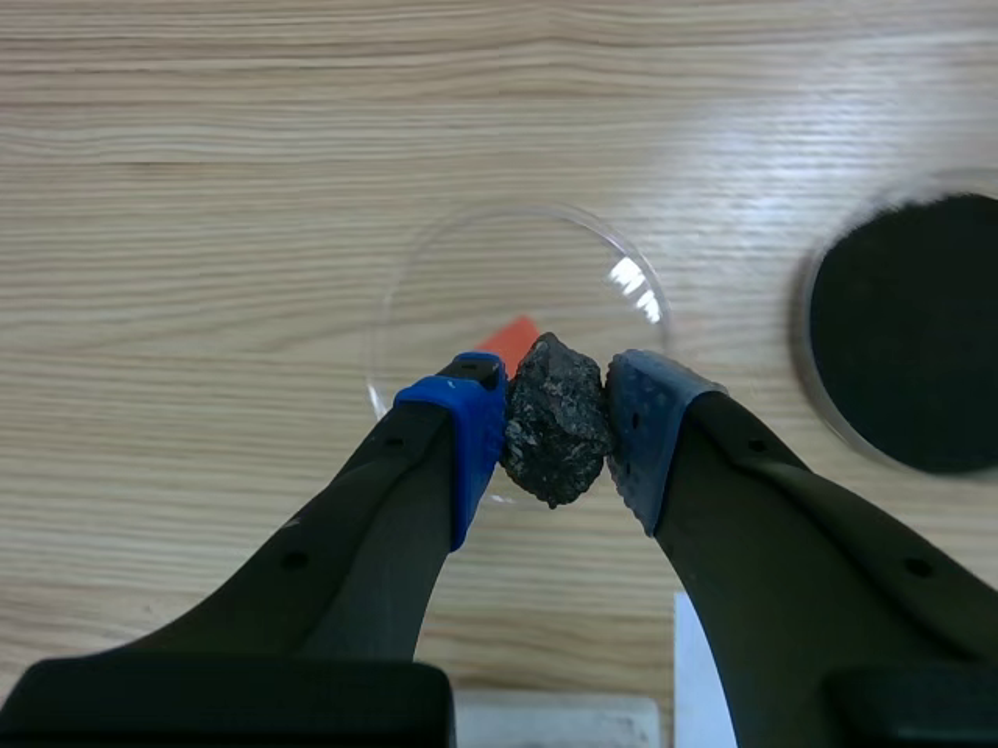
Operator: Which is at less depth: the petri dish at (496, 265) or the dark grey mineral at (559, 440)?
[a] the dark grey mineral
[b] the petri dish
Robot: a
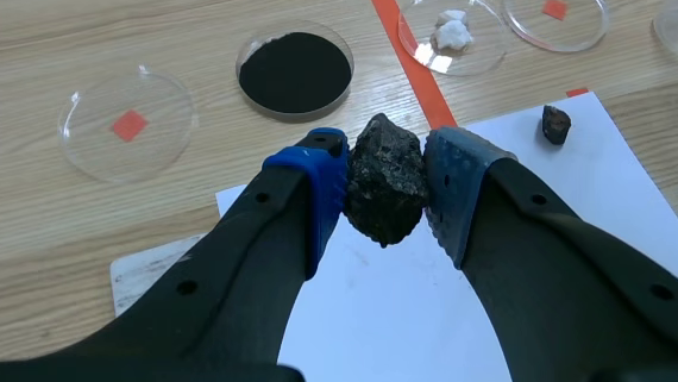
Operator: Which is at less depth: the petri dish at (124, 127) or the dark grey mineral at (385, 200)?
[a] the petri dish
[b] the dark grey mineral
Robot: b
